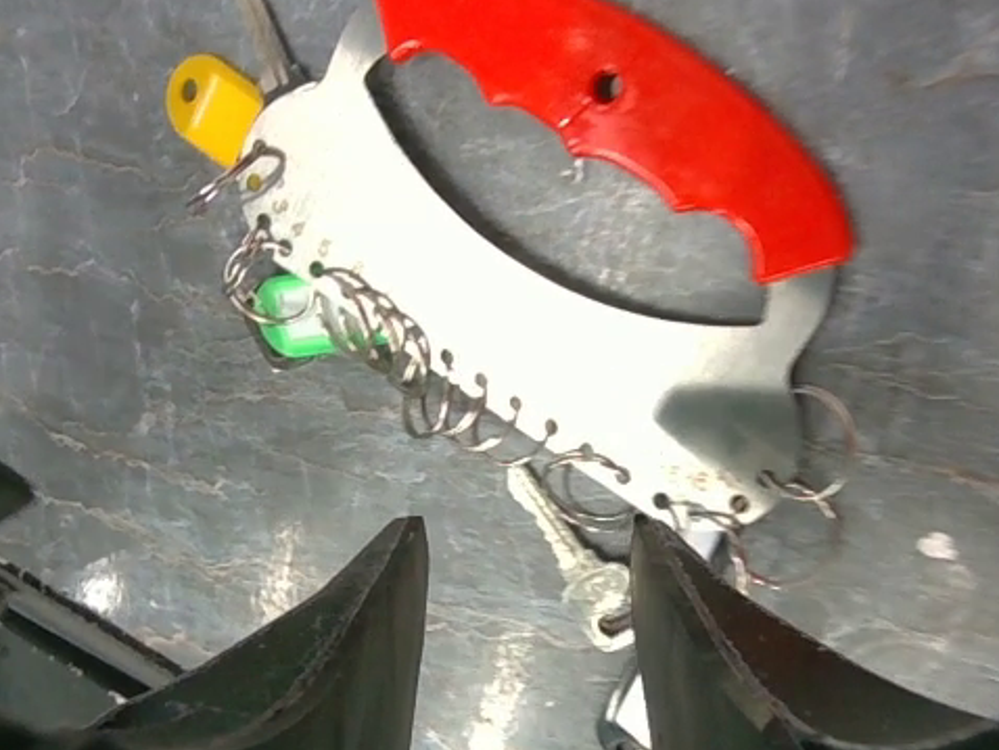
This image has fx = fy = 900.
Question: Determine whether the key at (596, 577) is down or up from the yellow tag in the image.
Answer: Down

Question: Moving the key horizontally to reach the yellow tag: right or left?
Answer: Left

